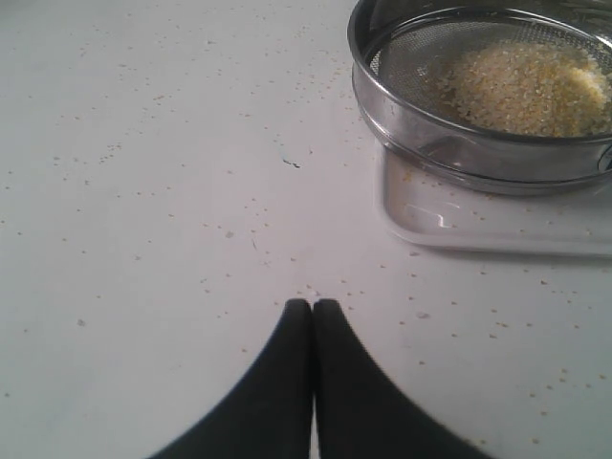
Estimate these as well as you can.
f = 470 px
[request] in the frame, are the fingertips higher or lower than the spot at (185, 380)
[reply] higher
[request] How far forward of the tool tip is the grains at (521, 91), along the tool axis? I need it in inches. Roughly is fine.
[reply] 8
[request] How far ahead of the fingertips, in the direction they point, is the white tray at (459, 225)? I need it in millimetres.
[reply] 153
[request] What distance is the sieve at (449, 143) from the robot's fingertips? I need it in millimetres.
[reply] 170
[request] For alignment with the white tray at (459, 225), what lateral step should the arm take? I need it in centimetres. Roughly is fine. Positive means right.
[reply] 9
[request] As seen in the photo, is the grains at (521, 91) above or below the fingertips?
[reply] above
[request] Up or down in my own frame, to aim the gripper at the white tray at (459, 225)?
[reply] down
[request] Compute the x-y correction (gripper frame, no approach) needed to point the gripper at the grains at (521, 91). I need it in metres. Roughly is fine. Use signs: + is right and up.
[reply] 0.14, 0.04
